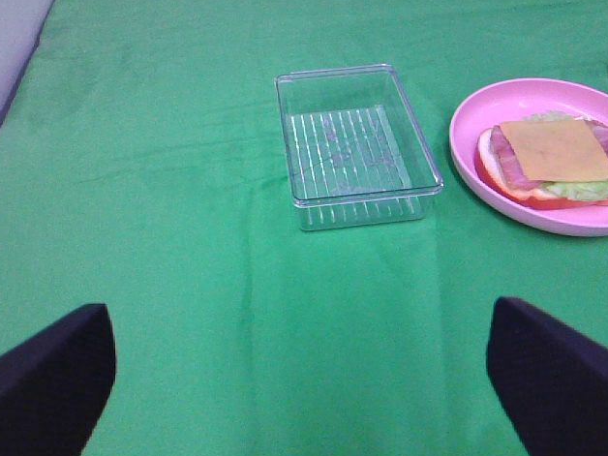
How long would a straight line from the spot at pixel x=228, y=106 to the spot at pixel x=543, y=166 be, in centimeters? about 34.4cm
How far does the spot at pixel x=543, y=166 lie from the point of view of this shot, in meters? about 0.457m
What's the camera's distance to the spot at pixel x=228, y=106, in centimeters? about 56.2cm
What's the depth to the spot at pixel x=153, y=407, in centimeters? about 35.3cm
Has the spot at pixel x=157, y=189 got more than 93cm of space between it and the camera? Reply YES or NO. NO
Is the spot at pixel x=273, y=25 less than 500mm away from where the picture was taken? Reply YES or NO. NO
